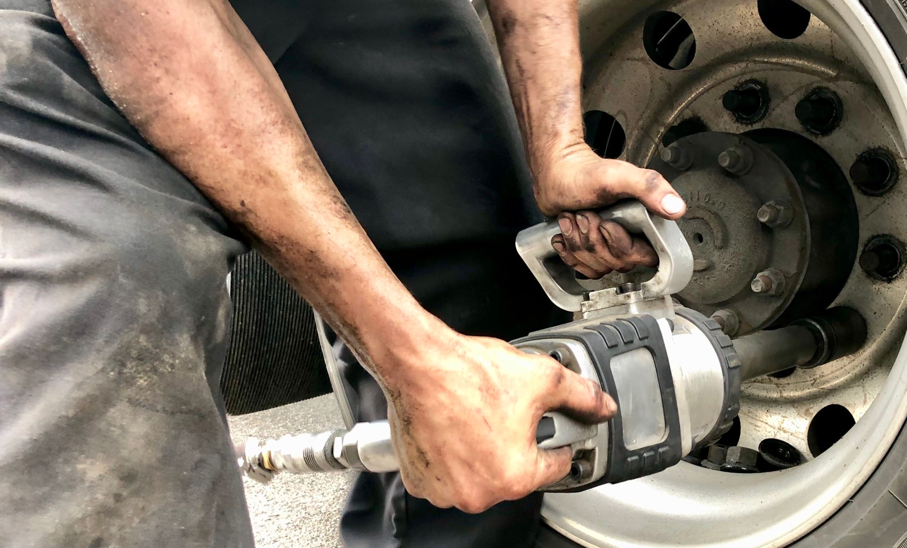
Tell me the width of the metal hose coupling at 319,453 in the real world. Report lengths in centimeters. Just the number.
3.3
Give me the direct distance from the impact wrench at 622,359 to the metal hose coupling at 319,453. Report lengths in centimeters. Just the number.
28.7
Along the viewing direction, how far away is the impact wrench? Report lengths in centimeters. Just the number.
72.7
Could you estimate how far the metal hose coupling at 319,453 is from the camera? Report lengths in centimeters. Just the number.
85.2
